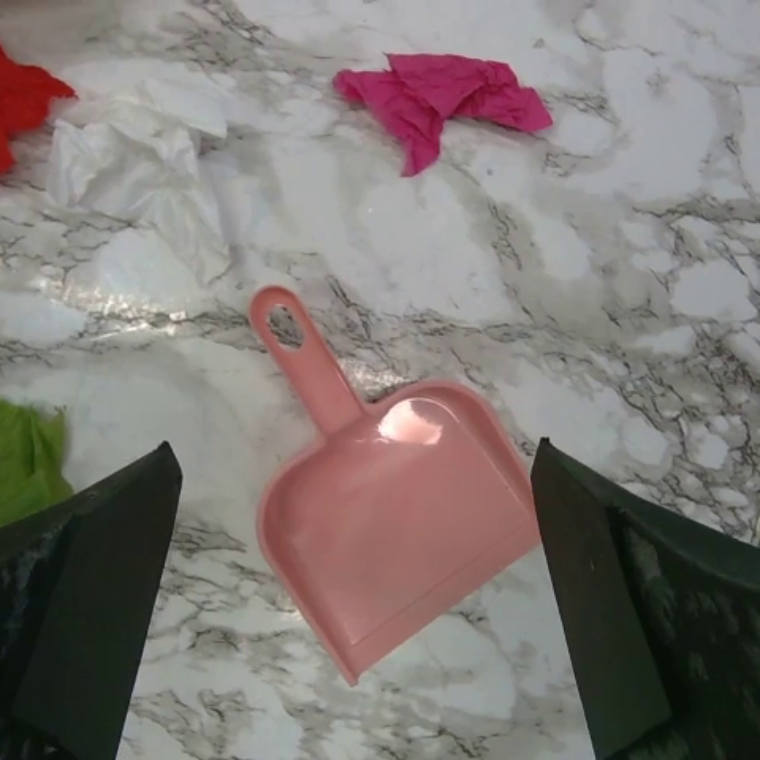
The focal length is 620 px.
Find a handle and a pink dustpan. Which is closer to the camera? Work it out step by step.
Handle: pixel (309, 368), depth ≈ 31.0 cm
Pink dustpan: pixel (404, 507), depth ≈ 34.7 cm
Comparison: 31.0 < 34.7
Answer: handle
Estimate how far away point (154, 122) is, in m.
0.30
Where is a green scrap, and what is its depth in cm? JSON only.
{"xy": [3, 447], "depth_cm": 31.2}
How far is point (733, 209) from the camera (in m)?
0.39
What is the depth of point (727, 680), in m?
0.07
